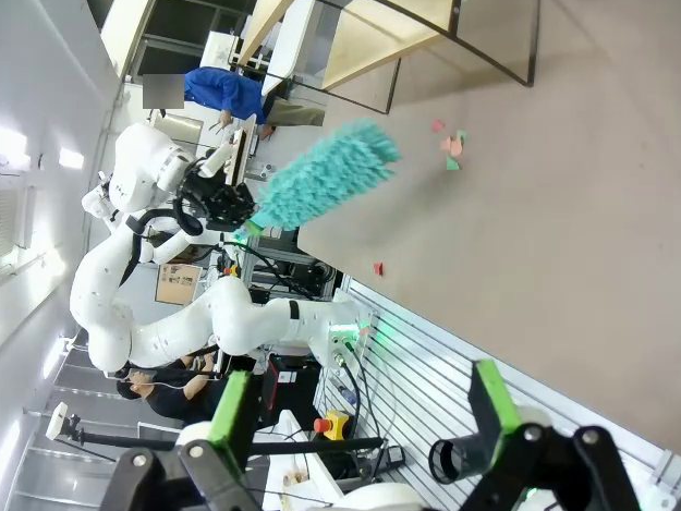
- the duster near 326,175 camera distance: 582 millimetres
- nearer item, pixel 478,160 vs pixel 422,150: pixel 478,160
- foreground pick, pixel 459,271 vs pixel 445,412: pixel 459,271
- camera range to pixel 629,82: 330 millimetres
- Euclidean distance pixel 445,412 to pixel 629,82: 658 millimetres
